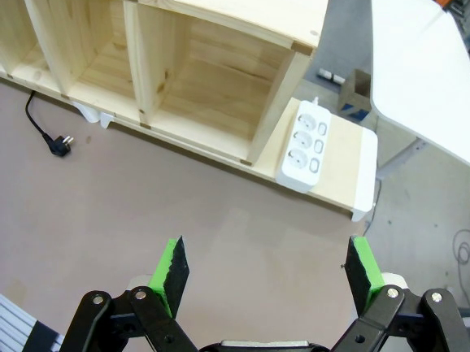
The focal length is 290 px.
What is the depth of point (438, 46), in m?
1.077
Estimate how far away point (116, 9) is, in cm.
48.2
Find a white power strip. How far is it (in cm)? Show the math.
Pixel: (302, 160)
Opposite edges: (289, 138), (324, 150)
Size in pixels = sqrt((324 - 289)^2 + (150 - 138)^2) = 37 px
True size: about 6.9 cm
Depth = focal length * true size / size in pixels = 290 * 6.9 / 37 = 54.1 cm
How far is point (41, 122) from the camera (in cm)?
49.5
